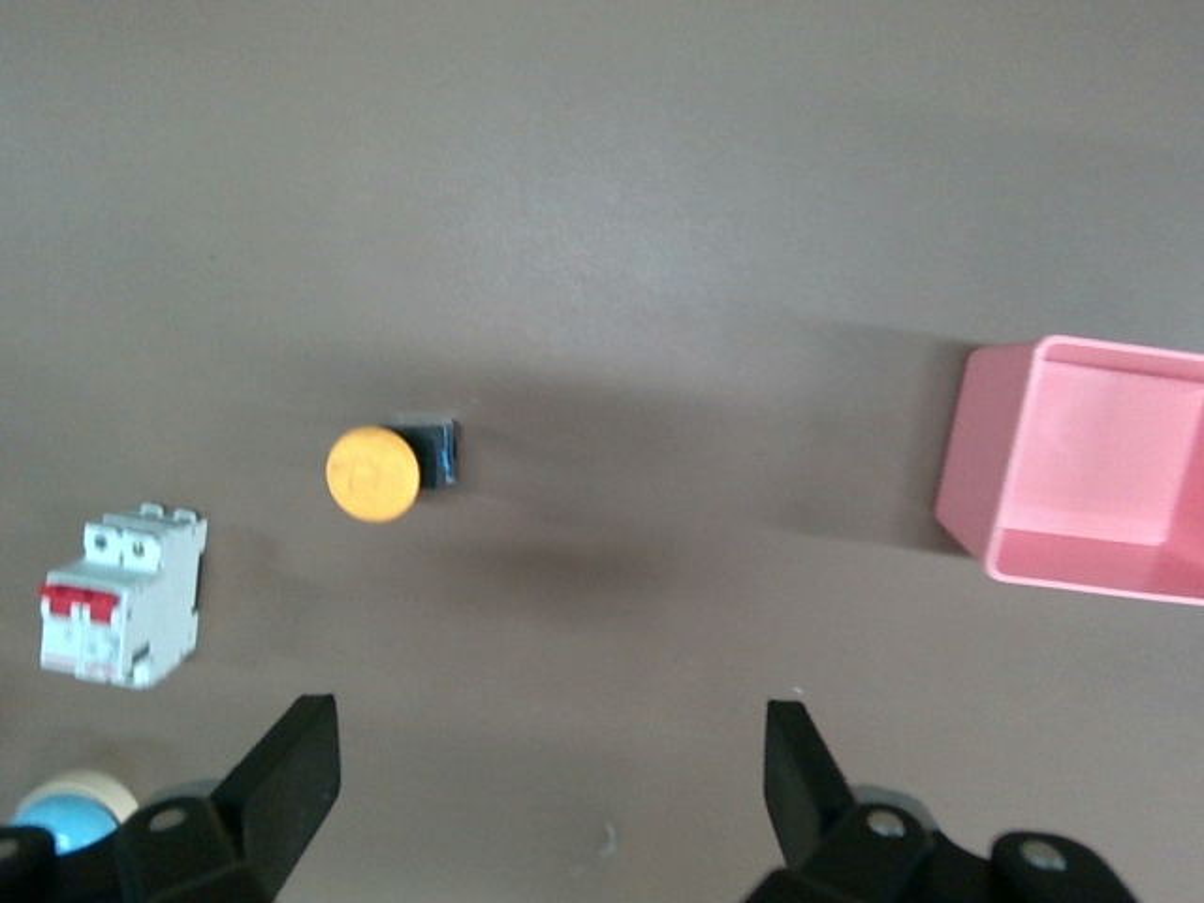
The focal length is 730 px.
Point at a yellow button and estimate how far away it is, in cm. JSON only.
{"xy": [373, 478], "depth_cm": 29.7}
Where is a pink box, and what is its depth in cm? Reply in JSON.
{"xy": [1073, 480], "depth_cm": 38.6}
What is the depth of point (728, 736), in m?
0.406
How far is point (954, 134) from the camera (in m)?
0.354
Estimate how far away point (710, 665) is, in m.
0.399
